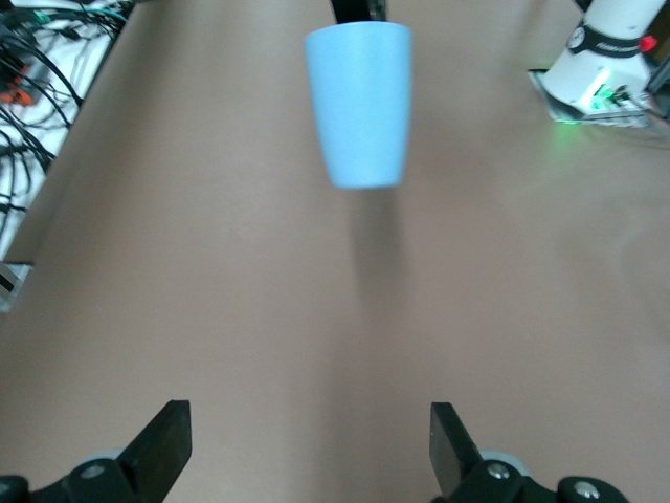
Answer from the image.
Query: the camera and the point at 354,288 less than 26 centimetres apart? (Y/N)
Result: N.
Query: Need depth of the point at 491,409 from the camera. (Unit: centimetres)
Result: 48.5 centimetres.
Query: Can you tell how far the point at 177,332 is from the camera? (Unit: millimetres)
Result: 506 millimetres.
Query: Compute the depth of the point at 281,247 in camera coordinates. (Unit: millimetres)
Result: 595 millimetres.
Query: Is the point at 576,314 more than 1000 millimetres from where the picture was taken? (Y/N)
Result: N.
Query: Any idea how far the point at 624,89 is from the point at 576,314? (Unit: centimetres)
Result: 56.5 centimetres.
